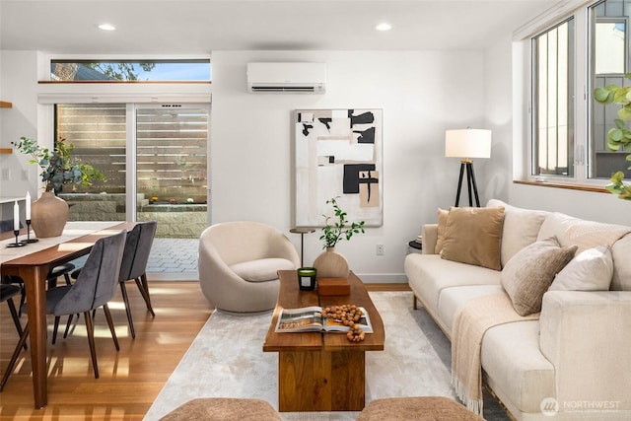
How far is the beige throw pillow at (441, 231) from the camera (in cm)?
410.2
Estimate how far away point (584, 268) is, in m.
2.16
